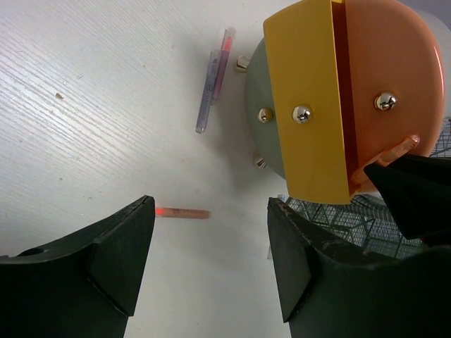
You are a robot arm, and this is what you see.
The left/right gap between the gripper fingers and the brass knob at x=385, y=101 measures 6.7 inches right.
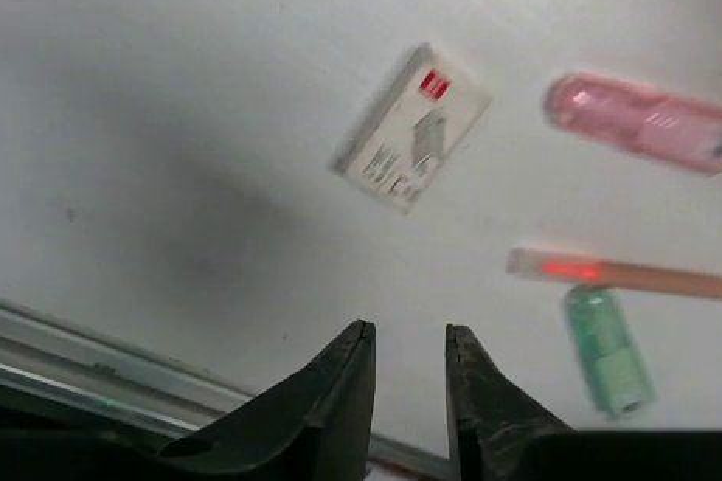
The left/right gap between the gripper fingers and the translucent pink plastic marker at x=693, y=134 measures 4.4 inches right.
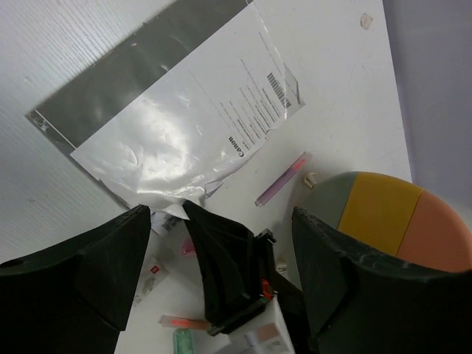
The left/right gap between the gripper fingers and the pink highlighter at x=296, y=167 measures 4.2 inches right.
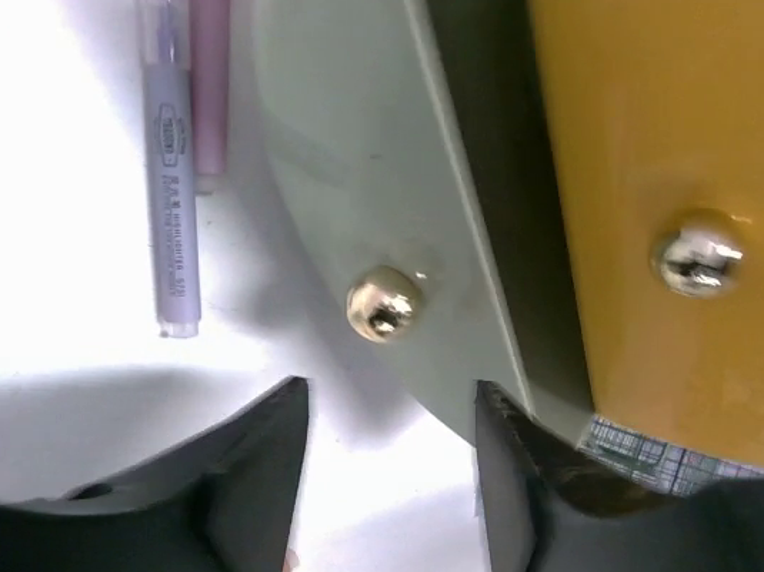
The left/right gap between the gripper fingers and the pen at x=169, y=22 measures 2.5 inches left.
